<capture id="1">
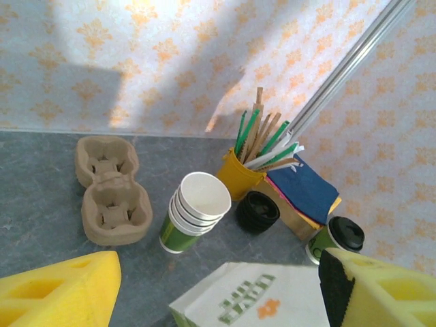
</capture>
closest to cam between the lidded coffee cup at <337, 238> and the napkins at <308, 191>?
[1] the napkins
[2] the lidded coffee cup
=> 2
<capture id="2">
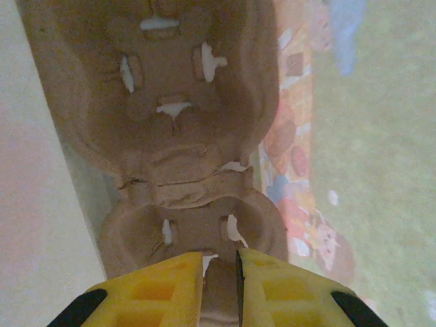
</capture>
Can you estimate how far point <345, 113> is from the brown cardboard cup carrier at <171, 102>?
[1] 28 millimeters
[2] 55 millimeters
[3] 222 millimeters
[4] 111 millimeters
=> 4
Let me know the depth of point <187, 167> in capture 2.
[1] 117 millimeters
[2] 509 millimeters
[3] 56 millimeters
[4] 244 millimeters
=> 1
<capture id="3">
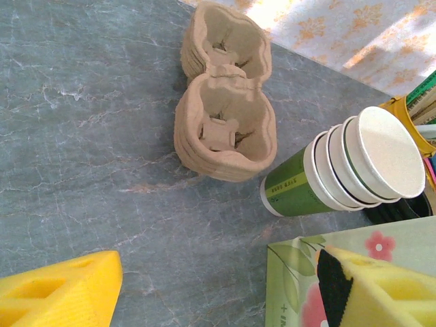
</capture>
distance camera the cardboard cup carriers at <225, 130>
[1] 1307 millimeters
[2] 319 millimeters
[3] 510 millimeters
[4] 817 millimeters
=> 2
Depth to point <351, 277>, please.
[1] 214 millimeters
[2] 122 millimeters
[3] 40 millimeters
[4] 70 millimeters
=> 4
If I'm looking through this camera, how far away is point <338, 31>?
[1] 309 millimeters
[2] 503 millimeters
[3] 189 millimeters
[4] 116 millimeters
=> 2
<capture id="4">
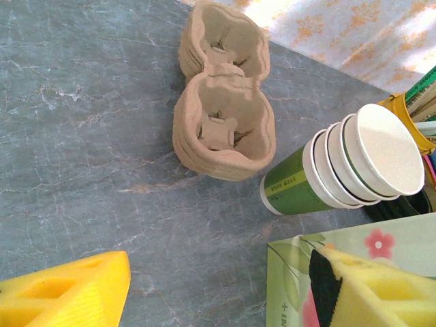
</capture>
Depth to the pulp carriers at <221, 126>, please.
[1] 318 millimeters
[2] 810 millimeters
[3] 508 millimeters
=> 1
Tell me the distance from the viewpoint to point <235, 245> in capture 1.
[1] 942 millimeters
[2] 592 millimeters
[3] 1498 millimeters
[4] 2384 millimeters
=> 2
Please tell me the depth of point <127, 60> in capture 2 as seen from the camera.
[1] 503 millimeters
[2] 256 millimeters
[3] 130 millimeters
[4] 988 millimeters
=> 3
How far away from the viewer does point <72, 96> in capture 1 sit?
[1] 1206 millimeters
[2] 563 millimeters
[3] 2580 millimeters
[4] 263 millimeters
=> 2
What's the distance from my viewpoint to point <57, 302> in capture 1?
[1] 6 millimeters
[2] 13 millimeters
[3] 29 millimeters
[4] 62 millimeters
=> 4
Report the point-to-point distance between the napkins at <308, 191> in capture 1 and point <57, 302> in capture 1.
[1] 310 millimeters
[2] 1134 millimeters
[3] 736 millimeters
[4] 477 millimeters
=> 3
